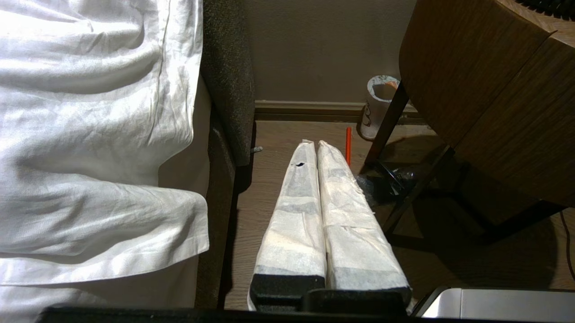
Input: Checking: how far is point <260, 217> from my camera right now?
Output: Its depth is about 0.823 m.
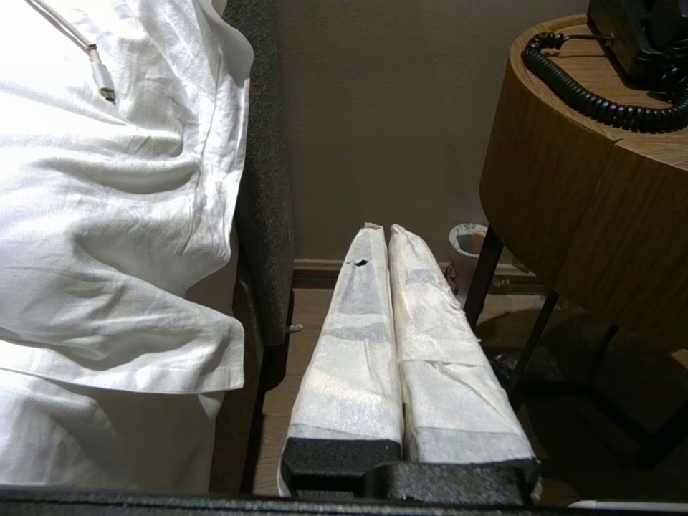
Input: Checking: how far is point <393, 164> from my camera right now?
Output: Its depth is about 0.858 m.
